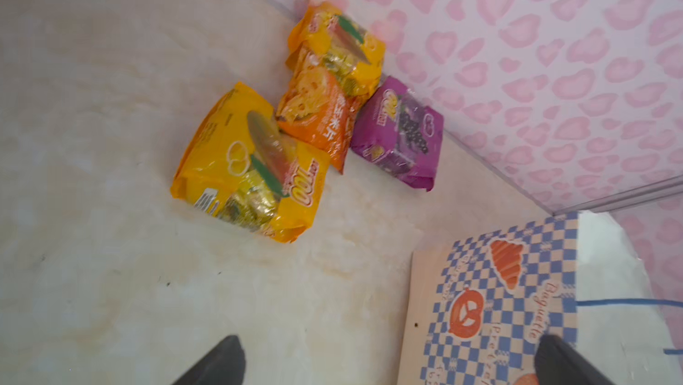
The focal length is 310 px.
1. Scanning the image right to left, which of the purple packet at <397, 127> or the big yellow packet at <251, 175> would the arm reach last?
The big yellow packet.
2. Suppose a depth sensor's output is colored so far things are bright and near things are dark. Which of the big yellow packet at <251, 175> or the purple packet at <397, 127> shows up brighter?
The purple packet.
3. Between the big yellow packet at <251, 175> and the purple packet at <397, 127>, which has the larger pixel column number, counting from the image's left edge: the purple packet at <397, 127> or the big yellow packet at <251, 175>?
The purple packet.
